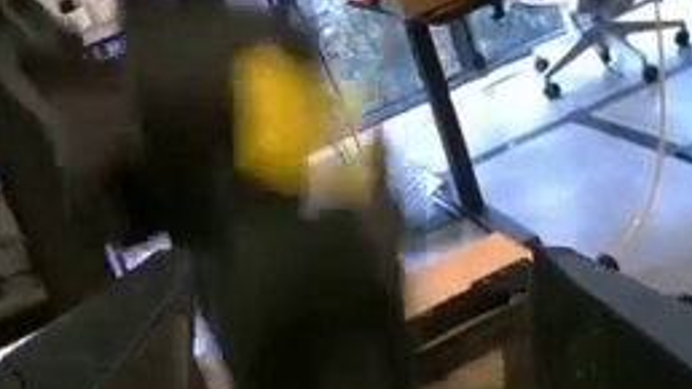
Under 800 mm from the camera, pixel (22, 92)?
1. Yes
2. No
1. Yes
What is the distance between the camera and pixel (567, 384)?
1. 55 mm
2. 97 mm
2. 97 mm
Guess how far pixel (451, 146) is from the lens.
1. 2945 mm
2. 1459 mm
1. 2945 mm
distance pixel (669, 167) and pixel (567, 384)
1. 1478 mm
2. 734 mm
3. 2977 mm
3. 2977 mm
